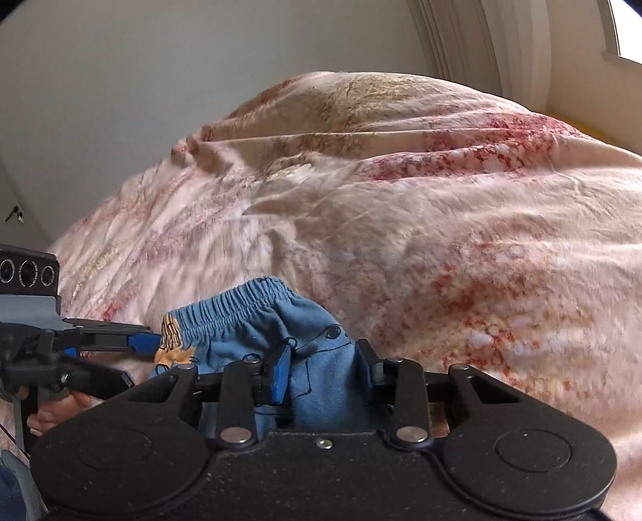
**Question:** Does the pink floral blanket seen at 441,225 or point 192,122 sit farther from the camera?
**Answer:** point 192,122

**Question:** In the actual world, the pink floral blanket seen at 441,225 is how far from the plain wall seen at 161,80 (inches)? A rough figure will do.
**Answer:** 69 inches

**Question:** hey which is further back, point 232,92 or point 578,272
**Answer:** point 232,92

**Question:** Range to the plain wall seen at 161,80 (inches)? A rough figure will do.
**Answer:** 45 inches

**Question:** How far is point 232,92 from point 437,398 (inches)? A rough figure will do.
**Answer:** 70 inches

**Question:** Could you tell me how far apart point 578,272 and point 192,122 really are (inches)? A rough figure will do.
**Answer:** 69 inches

